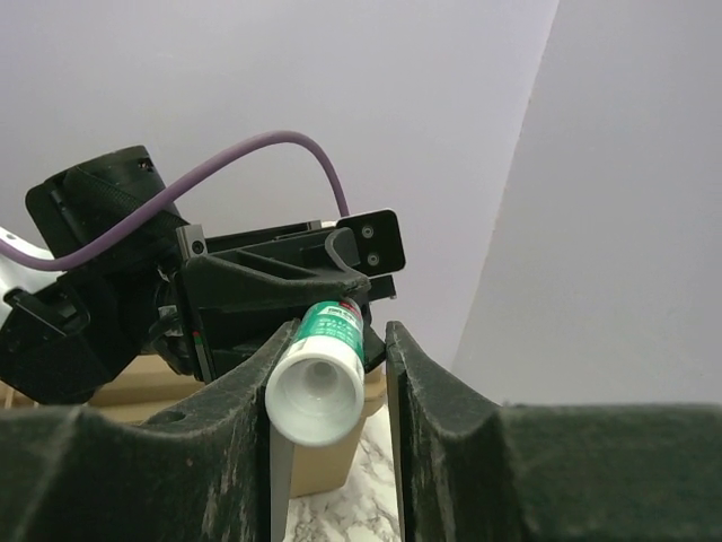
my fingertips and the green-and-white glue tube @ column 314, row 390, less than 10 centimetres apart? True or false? true
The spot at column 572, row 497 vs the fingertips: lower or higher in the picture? lower
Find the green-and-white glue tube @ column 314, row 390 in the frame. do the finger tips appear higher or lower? higher
